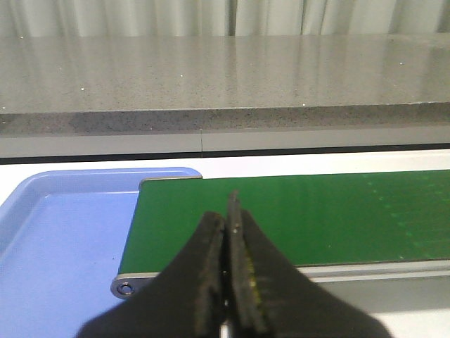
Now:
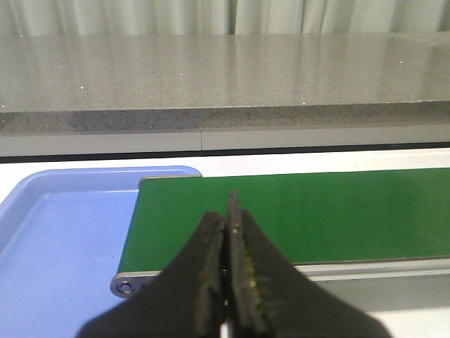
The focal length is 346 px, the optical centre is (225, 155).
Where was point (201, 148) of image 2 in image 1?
[201, 149]
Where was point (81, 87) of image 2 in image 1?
[82, 89]
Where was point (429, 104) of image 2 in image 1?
[429, 105]
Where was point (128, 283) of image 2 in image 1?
[128, 284]
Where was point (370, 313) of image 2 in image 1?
[371, 313]
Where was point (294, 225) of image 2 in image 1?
[295, 227]
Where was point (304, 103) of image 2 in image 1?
[304, 105]
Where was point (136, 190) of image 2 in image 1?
[137, 191]
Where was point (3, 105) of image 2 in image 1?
[3, 106]
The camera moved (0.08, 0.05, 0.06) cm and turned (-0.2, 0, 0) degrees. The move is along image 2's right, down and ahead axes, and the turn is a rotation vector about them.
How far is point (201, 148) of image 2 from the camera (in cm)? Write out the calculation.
Match in image 1: (201, 149)
Lens distortion: small
Without the rotation = (201, 149) rotated by (0.2, 0, 0) degrees = (201, 148)
Disparity in x = 201 - 201 = 0 px, too small to triangulate
Depth by eye ~ 59.8 cm
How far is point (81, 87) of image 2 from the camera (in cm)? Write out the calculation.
Match in image 1: (82, 89)
Lens distortion: small
Without the rotation = (82, 89) rotated by (0.2, 0, 0) degrees = (82, 88)
Disparity in x = 82 - 81 = 1 px, too small to triangulate
Depth by eye ~ 62.2 cm
